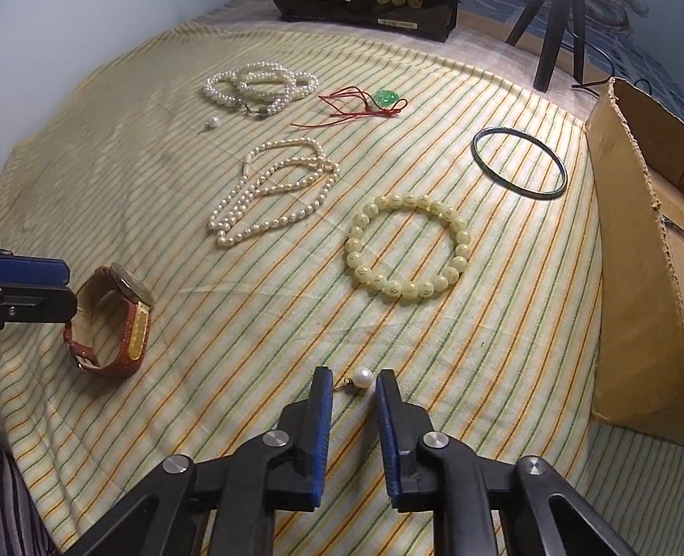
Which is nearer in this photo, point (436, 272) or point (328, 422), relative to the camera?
point (328, 422)

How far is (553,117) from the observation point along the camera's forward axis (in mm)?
213

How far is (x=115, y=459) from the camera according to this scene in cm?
11.2

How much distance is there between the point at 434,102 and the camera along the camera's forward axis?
21.6 centimetres

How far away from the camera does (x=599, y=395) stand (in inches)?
4.31

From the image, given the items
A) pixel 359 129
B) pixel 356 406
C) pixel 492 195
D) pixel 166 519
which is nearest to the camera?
pixel 166 519

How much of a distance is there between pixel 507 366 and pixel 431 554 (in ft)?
0.287

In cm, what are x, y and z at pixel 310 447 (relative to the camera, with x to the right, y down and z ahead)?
(-0.8, 4.2, 7.4)

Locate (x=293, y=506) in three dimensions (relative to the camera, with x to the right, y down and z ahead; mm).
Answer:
(-12, 54, 63)

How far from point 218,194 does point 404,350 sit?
0.135 meters

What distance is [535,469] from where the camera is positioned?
5.8cm

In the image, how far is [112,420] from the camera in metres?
0.122

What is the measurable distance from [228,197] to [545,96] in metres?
0.307

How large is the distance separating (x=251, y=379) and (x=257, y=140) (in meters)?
0.154

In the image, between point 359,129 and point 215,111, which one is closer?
point 359,129

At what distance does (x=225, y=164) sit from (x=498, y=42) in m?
0.376

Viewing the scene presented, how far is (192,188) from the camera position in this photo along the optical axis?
0.184 m

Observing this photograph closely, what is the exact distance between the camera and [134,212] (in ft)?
0.593

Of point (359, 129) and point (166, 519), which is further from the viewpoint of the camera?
point (359, 129)

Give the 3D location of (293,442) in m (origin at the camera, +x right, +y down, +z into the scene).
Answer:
(-0.013, 0.042, 0.075)

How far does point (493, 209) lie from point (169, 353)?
0.604 ft

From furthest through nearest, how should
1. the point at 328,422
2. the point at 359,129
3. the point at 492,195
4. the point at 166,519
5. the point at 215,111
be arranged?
the point at 215,111 → the point at 359,129 → the point at 492,195 → the point at 328,422 → the point at 166,519

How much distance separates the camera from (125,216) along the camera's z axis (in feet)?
0.592
